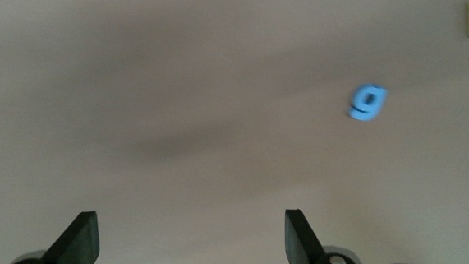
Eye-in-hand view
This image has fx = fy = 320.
Query: Compute the distance along the gripper's forward axis from the finger tips to the small blue letter.
1: 6 centimeters
2: 12 centimeters
3: 3 centimeters
4: 1 centimeter
Result: 2
Query: Does aligning the hand with the small blue letter involve moving right?
1: Yes
2: No
Result: 1
Query: How far is the small blue letter displaced vertically from the end effector's aim, in the end effector frame?
1: 5 centimeters down
2: 5 centimeters up
Result: 2
